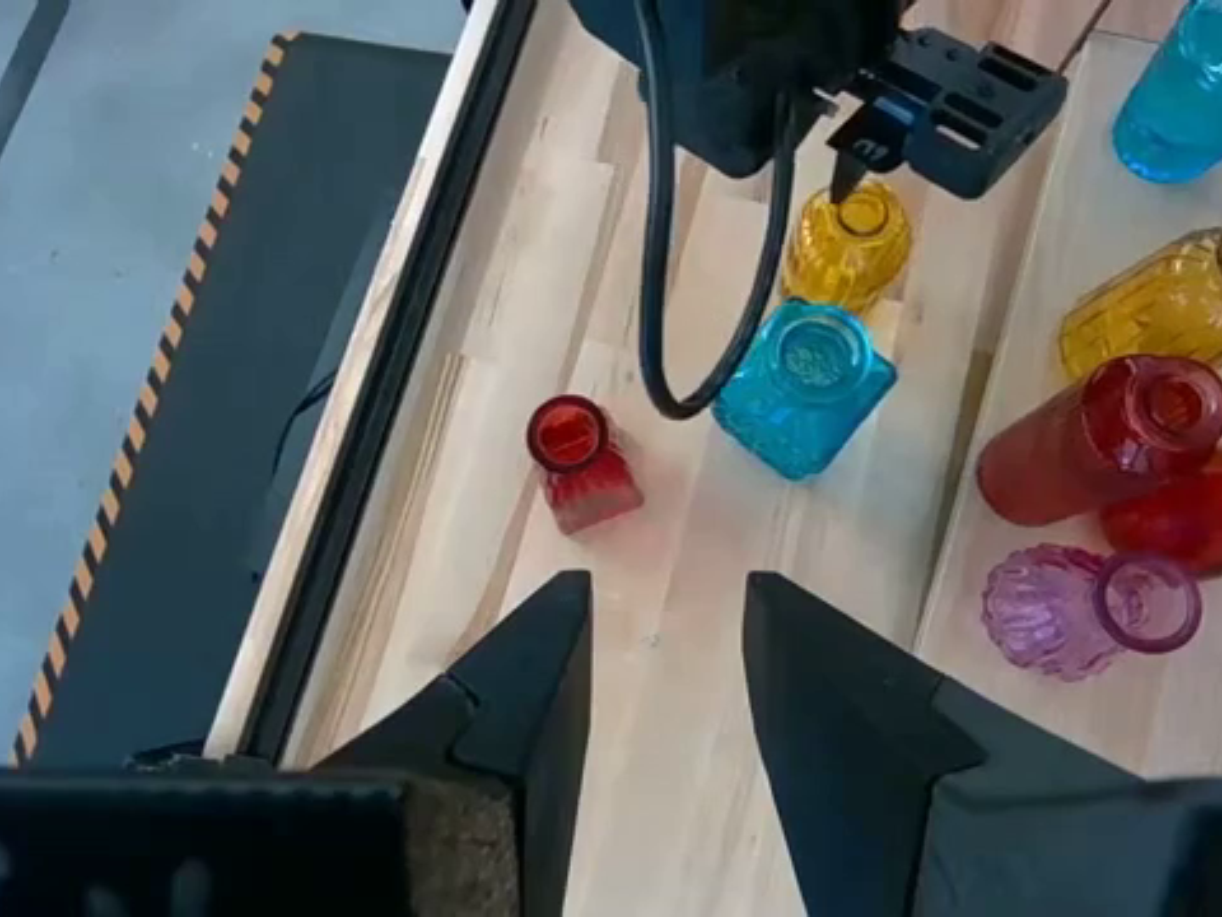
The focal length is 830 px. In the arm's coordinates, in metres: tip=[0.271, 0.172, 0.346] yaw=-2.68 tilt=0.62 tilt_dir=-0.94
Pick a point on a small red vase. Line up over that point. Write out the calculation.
Small red vase: pixel (579, 457)
Going straight down, the gripper lands at: (706, 667)
Gap right in the image: about -0.052 m
Gap up in the image: about 0.091 m
Image right, in the arm's axes = (cos(yaw), sin(yaw)) = (cos(-2.68), sin(-2.68)) = (-0.895, -0.445)
Image up, in the arm's axes = (-sin(yaw), cos(yaw)) = (0.445, -0.895)
Move = gap right * image right + gap up * image up = -0.052 * (-0.895, -0.445) + 0.091 * (0.445, -0.895) = (0.087, -0.058) m
Goal = tip + move = (0.271, 0.172) + (0.087, -0.058) = (0.358, 0.114) m
Length of the move = sqrt(0.087^2 + (-0.058)^2) = 0.105 m
Lined up to begin with (within 0.02 m)? 0.105 >= 0.02, so no
